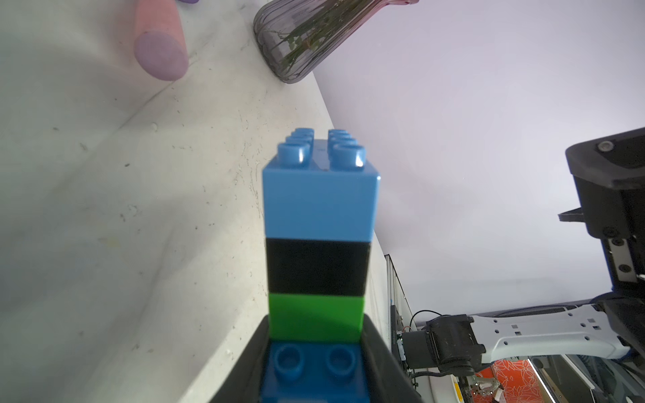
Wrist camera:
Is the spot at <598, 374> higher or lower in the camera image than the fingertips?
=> The spot at <598, 374> is lower in the camera image.
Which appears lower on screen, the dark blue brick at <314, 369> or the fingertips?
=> The dark blue brick at <314, 369> is lower in the photo.
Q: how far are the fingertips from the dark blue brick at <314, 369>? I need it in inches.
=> 1 inch.
